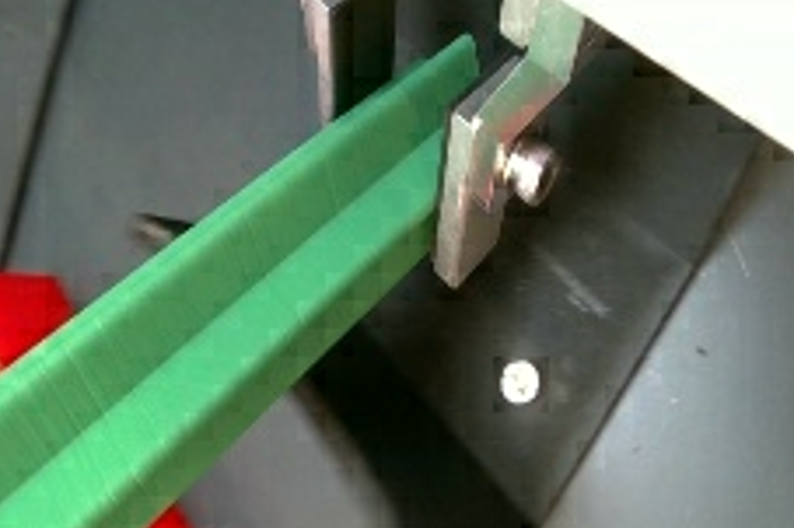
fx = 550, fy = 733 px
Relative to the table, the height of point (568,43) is 6 centimeters.
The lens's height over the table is 17 centimeters.
